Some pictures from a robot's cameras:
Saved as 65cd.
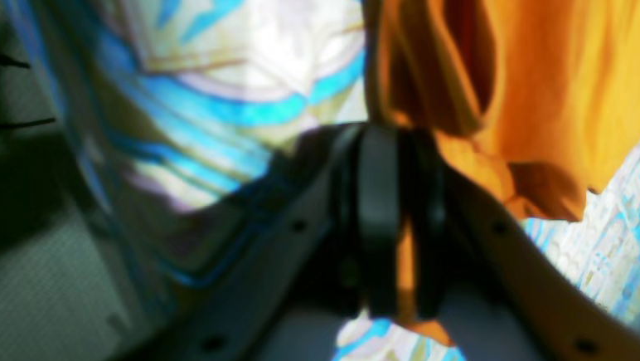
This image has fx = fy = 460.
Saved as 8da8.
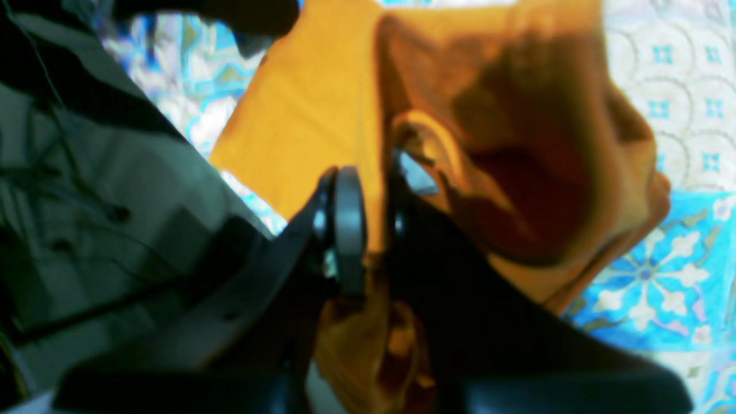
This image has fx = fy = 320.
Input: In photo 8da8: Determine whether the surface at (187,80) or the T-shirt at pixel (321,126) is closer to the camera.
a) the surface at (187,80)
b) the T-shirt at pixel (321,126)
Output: b
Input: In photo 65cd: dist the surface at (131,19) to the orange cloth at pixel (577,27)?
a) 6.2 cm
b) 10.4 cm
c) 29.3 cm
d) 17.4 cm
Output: b
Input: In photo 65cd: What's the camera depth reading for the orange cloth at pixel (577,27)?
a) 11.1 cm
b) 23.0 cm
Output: a
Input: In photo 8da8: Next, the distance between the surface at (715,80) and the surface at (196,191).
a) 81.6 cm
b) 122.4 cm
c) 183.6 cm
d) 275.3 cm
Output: b
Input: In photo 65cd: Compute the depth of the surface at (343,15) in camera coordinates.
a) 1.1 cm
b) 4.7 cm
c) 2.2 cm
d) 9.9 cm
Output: d
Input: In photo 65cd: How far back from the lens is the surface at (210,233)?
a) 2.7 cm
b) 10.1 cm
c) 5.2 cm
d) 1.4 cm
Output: b
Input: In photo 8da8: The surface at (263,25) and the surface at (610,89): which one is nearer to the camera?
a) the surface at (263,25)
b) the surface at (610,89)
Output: b
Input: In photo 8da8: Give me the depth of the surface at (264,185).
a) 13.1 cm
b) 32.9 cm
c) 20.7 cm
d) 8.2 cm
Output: c
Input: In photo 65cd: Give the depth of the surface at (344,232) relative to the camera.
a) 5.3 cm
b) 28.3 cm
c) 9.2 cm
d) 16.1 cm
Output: c
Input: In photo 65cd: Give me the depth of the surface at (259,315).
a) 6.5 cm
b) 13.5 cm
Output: a
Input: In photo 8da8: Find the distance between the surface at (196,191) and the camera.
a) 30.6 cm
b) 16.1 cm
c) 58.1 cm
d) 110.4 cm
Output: d
